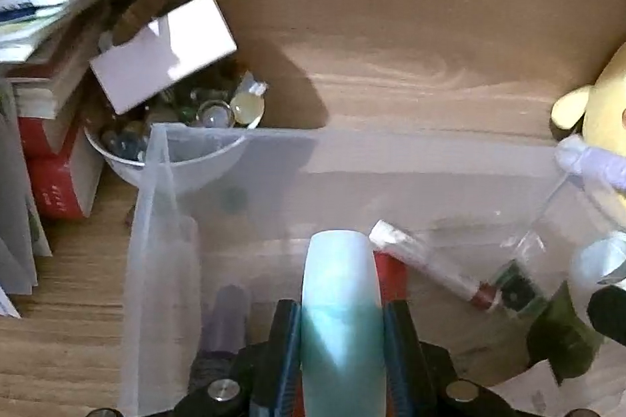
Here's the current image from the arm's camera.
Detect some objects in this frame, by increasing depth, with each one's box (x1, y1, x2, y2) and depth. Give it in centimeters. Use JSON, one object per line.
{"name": "red book", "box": [7, 5, 108, 119], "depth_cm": 14.2}
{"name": "red book", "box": [17, 87, 83, 159], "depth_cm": 15.6}
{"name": "red book", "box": [27, 115, 104, 219], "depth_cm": 18.0}
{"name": "white bowl", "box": [85, 119, 260, 194], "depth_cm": 18.8}
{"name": "white red tube", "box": [369, 220, 498, 310], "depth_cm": 22.9}

